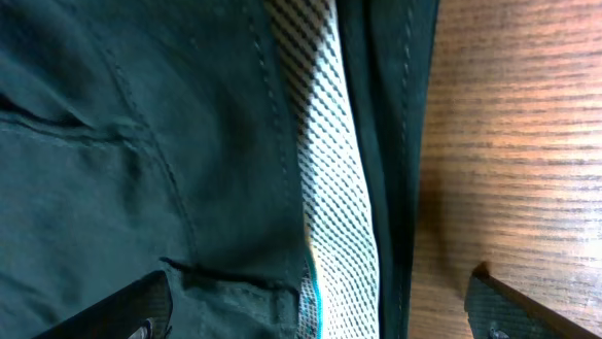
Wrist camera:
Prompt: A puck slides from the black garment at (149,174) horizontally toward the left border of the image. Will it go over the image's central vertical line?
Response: no

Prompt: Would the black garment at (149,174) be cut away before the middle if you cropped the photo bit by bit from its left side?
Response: yes

